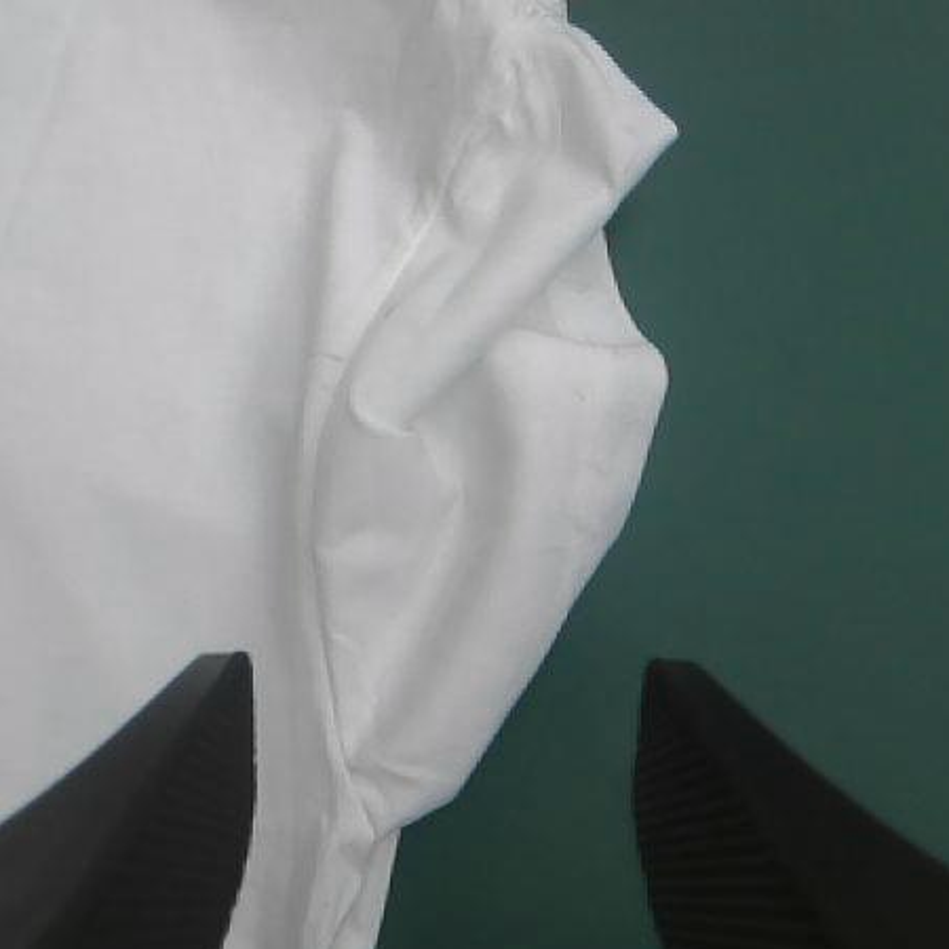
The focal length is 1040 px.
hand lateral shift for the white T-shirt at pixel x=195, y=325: 71 mm left
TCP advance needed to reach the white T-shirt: 192 mm
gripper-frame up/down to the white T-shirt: 2 mm up
